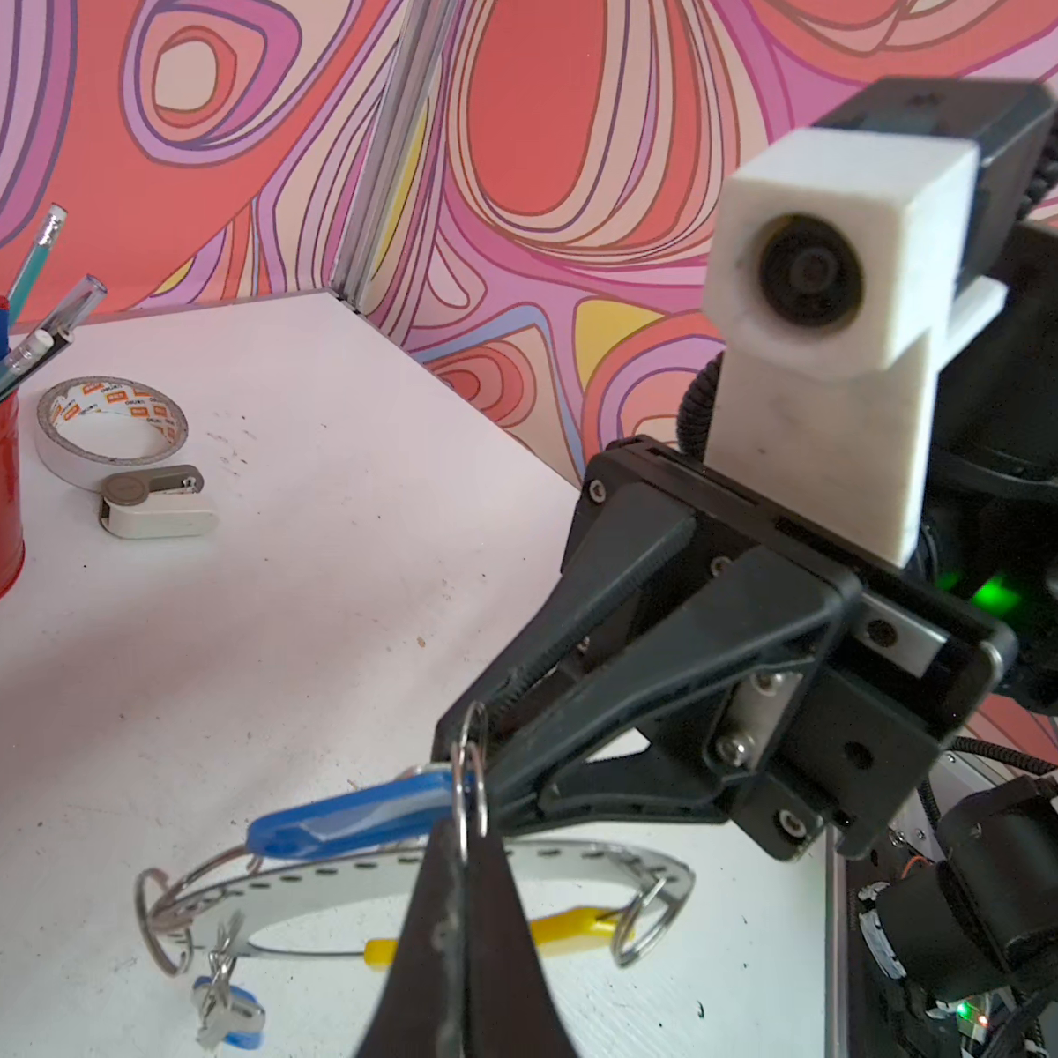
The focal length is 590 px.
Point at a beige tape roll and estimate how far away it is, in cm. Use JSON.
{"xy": [141, 431], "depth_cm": 44.3}
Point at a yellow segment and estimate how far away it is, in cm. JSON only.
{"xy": [606, 321], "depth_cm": 66.3}
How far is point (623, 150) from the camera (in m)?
0.599
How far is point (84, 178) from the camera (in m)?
0.475
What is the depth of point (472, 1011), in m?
0.061
